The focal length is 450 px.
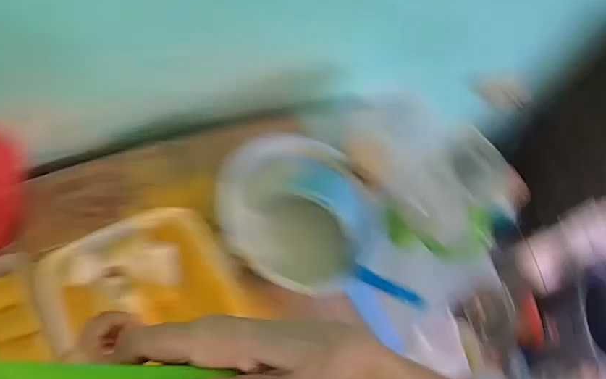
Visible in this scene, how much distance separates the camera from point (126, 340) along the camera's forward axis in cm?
18.1

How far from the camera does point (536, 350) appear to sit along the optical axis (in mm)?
1483

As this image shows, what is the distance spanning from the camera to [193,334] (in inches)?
7.26

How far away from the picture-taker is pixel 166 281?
0.583 metres

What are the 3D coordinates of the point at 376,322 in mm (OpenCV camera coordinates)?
(115, 189, 632)

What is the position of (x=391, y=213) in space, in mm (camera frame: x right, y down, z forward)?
(156, 36, 771)

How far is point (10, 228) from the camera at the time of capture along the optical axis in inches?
22.89

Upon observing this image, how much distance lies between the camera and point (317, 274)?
624 mm

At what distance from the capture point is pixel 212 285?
0.598 metres

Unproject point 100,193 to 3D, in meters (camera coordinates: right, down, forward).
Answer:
(-0.337, 0.000, 0.695)

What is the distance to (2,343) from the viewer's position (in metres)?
0.492

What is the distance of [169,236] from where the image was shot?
0.601m
